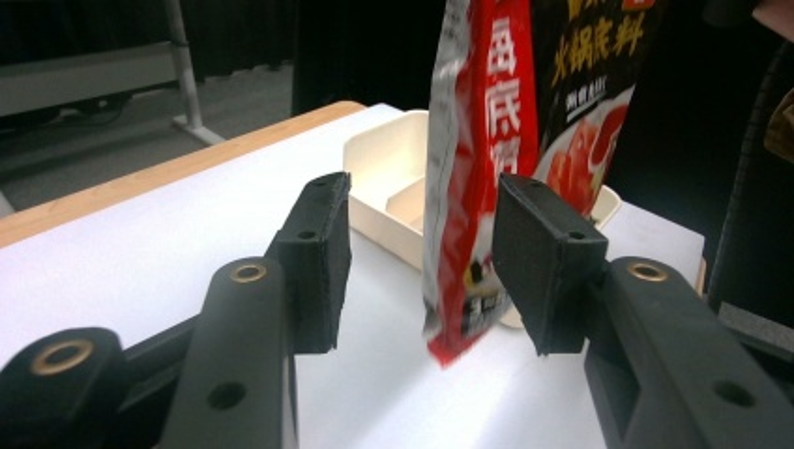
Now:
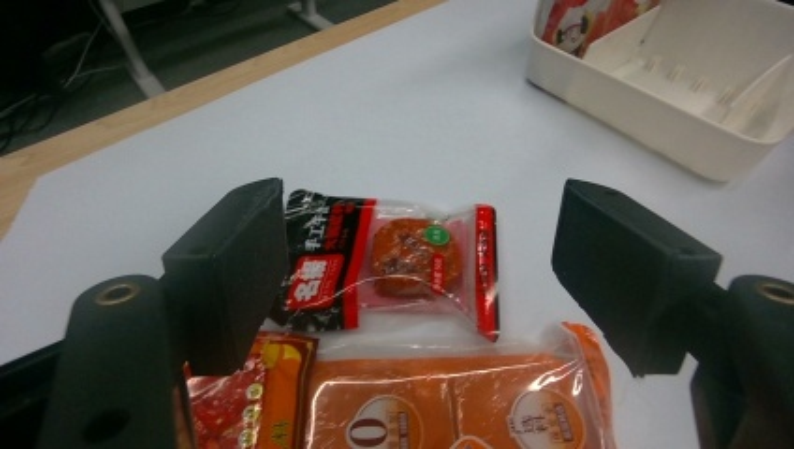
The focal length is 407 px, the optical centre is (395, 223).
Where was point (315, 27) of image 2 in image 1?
[202, 139]
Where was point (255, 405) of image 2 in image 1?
out of view
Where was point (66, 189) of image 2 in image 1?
out of view
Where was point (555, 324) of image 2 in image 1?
out of view
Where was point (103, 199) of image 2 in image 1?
out of view
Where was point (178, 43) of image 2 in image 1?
[39, 154]
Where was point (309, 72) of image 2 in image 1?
[109, 221]
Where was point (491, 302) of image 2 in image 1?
out of view
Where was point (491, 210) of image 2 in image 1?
hidden
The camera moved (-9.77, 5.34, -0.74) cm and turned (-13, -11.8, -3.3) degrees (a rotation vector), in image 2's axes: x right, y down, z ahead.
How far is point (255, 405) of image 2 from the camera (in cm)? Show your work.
In image 1: out of view, so can't triangulate
Estimated depth ≈ 21.3 cm
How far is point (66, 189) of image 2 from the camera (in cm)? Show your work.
In image 1: out of view, so can't triangulate
Estimated depth ≈ 32.0 cm
